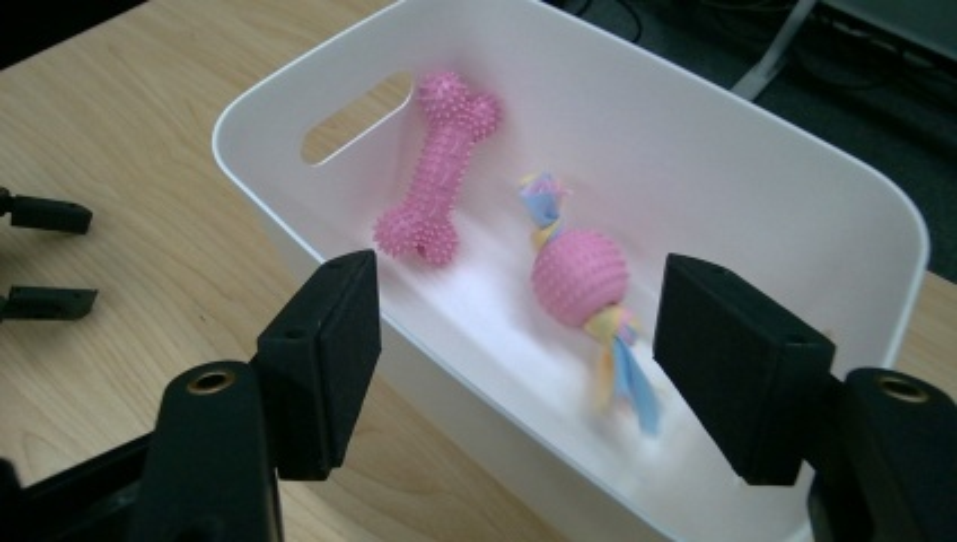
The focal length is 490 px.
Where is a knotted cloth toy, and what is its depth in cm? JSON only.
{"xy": [578, 272], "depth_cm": 26.9}
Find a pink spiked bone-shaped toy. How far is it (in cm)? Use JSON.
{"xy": [414, 226], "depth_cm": 30.3}
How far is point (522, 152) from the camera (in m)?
0.337
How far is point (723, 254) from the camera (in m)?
0.275
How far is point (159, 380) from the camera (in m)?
0.297
